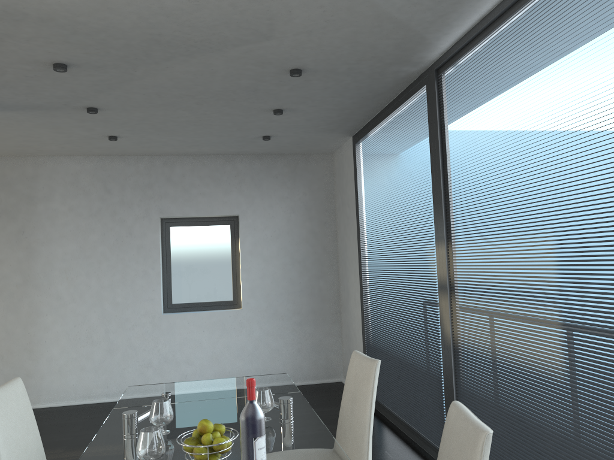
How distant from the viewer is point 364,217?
5241mm

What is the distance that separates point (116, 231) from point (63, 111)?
1.94 metres

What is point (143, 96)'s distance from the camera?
13.0 ft

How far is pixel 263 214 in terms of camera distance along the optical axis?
622 cm

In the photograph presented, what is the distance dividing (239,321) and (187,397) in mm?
3322

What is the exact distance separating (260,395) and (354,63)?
2221 millimetres

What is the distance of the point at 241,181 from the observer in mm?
6201

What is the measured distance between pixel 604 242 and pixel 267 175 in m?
4.53

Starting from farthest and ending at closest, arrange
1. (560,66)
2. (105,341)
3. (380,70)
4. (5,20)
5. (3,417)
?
1. (105,341)
2. (380,70)
3. (5,20)
4. (560,66)
5. (3,417)

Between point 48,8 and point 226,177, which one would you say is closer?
point 48,8

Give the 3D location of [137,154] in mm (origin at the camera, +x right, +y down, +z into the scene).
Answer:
(-1905, -843, 5958)

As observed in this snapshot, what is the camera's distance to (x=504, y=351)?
2.85 m

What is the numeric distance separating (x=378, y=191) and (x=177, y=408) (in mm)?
2851

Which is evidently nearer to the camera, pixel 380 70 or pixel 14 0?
pixel 14 0

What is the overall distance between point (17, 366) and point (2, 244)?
1.30 meters

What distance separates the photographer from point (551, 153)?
2403 mm

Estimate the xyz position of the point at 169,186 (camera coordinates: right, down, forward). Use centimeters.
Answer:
(-156, -49, 605)

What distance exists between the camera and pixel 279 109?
4.44 metres

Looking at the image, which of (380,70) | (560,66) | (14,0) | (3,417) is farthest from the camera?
(380,70)

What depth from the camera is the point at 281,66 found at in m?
3.48

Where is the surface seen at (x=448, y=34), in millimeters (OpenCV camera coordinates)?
(825, -1139, 3093)

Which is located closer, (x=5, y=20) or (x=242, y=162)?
(x=5, y=20)

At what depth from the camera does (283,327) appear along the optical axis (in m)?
6.17
